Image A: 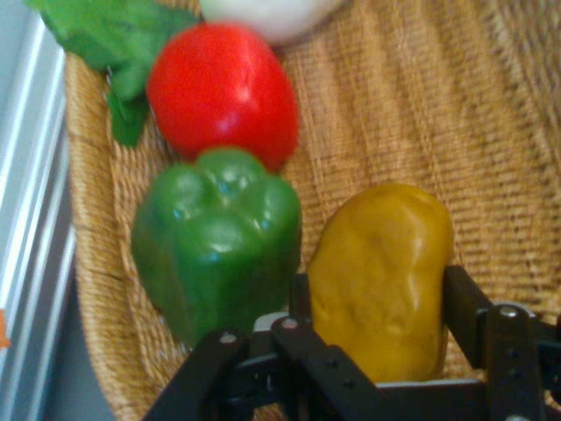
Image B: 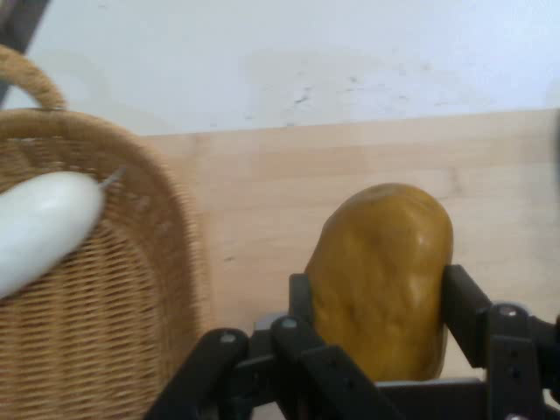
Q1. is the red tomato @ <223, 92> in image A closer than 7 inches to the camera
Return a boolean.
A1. False

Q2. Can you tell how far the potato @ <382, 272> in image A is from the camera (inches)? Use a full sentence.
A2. The camera sees the potato @ <382, 272> in image A at a depth of 6.8 inches.

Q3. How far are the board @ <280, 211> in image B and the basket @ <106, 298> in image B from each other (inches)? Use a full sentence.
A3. The distance of the board @ <280, 211> in image B from the basket @ <106, 298> in image B is about 5.2 inches.

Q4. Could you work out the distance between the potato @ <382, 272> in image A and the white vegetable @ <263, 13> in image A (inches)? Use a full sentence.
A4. The 3D distance between the potato @ <382, 272> in image A and the white vegetable @ <263, 13> in image A comes to 6.4 inches.

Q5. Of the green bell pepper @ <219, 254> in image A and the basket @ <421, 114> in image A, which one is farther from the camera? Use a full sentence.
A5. Measured from the camera, the farther of the basket @ <421, 114> in image A and the green bell pepper @ <219, 254> in image A is the basket.

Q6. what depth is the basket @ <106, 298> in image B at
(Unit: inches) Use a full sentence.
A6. The basket @ <106, 298> in image B lies at roughly 14.0 inches from the camera.

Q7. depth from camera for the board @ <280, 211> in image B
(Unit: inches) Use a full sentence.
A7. The z-distance from the camera to the board @ <280, 211> in image B is 14.8 inches.

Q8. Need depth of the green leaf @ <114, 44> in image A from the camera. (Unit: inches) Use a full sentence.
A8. The green leaf @ <114, 44> in image A lies at roughly 10.9 inches from the camera.

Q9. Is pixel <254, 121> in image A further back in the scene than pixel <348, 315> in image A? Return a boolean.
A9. True

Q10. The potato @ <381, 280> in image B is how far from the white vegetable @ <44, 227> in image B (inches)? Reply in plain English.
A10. Straight-line distance, the white vegetable @ <44, 227> in image B to the potato @ <381, 280> in image B: 9.8 inches.

